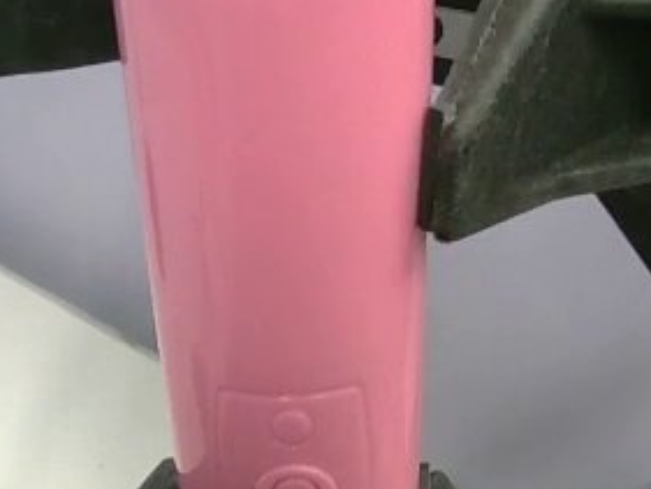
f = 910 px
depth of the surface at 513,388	28.1 inches
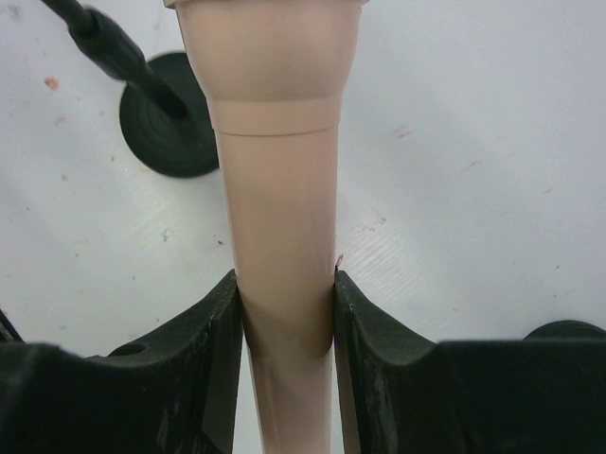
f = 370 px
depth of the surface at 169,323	3.6 inches
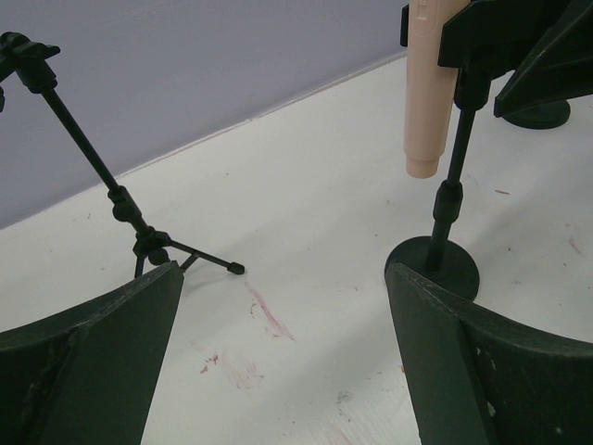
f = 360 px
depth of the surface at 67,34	20.4 inches
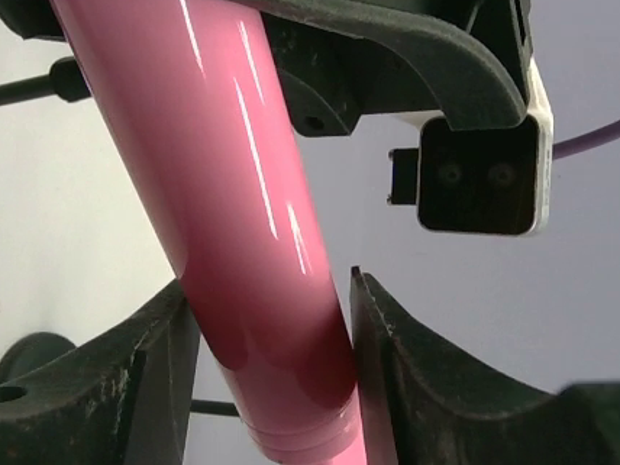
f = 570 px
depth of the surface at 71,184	23.9 inches
